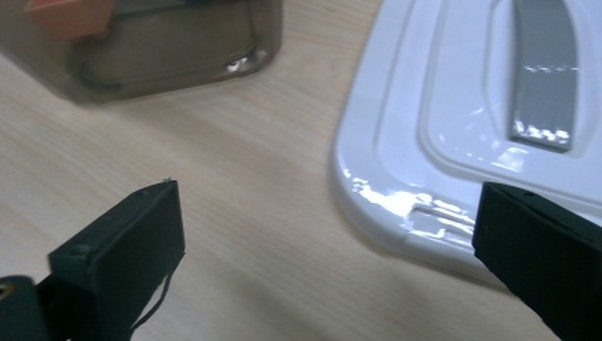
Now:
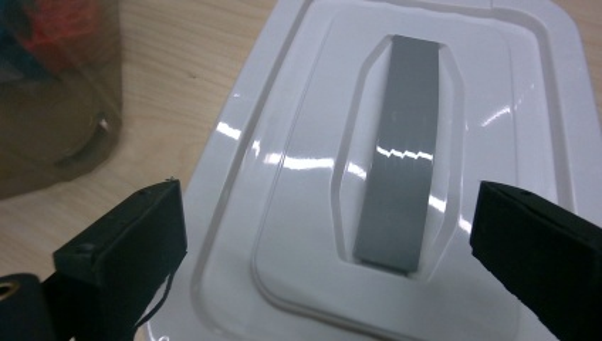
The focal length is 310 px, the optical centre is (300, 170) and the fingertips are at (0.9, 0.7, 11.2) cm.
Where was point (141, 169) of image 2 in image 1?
[298, 75]
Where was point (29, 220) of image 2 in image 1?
[207, 106]
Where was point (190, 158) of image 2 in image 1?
[340, 69]
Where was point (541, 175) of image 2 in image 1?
out of view
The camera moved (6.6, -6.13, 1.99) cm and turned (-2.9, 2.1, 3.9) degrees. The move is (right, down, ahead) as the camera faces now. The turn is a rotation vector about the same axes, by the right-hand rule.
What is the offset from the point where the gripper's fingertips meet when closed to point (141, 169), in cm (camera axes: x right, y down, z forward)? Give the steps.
In image 1: (298, 75)
Lens distortion: small
With the camera's turn undone = (298, 75) rotated by (2.9, -2.1, -3.9) degrees = (279, 58)
Shift in x = 279 - 141 = 138 px
Pixels from centre = 279 - 300 = -21 px
Depth = (focal length * move right - pixels from centre * move ahead) / shift = (310 * 6.6 - (-21) * 1.99) / 138 = (2046 - (-41.79)) / 138 = 2087.79 / 138 = 15.1 cm
Right of the camera = (x - centre x) * depth / focal length = (141 - 300) * 15.1 / 310 = -7.7 cm
Down from the camera = (y - centre y) * depth / focal length = (169 - 170) * 15.1 / 310 = 0.0 cm
Offset = (right, down, depth) - fingertips = (-7.7, 0.0, 15.1) - (0.9, 0.7, 11.2) = (-8.6, -0.7, 3.9) cm
Between the fingers? no
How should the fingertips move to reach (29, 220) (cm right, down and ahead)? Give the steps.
In image 1: (207, 106)
Lens distortion: small
With the camera's turn undone = (207, 106) rotated by (2.9, -2.1, -3.9) degrees = (189, 96)
Shift in x = 189 - 29 = 160 px
Pixels from centre = 189 - 300 = -111 px
Depth = (focal length * move right - pixels from centre * move ahead) / shift = (310 * 6.6 - (-111) * 1.99) / 160 = (2046 - (-220.89)) / 160 = 2266.89 / 160 = 14.2 cm
Right of the camera ~ -12.6 cm
Down from the camera ~ 2.4 cm
Offset = (right, down, depth) - fingertips = (-12.6, 2.4, 14.2) - (0.9, 0.7, 11.2) = (-13.5, 1.7, 3.0) cm
Between the fingers? no
